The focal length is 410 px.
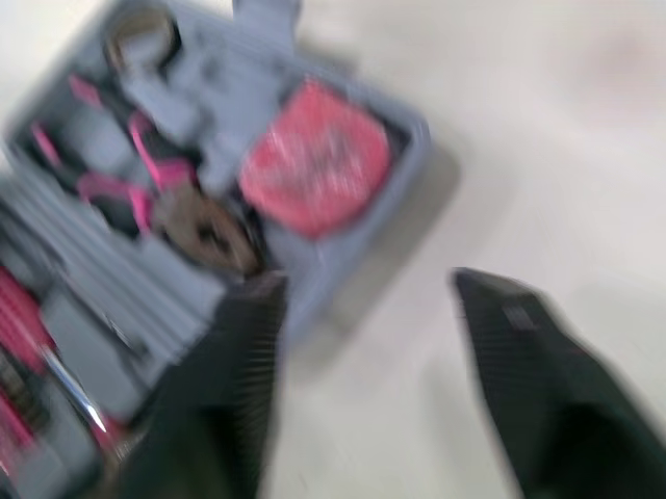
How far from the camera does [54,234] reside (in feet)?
0.636

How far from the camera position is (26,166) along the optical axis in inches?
8.16

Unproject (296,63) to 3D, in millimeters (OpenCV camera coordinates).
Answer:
(-17, -80, 174)

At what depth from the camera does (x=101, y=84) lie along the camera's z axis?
0.215 metres

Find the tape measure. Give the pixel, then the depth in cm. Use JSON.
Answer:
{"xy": [314, 172], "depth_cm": 15.6}

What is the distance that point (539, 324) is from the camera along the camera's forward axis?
7.1 centimetres

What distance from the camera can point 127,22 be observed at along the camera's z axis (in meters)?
0.218

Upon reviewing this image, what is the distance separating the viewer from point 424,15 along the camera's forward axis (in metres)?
0.187

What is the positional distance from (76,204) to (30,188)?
0.033 m

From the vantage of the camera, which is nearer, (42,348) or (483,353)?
(483,353)

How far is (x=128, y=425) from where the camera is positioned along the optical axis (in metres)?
0.161

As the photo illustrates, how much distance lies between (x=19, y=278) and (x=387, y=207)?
0.186 meters

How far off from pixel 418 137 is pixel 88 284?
0.508 feet

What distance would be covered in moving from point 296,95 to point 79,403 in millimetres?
160

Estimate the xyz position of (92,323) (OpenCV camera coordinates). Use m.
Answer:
(-0.105, 0.032, 0.175)

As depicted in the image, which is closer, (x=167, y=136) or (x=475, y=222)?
(x=475, y=222)

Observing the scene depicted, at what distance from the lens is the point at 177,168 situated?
0.181 meters

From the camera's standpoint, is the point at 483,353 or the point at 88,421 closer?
the point at 483,353
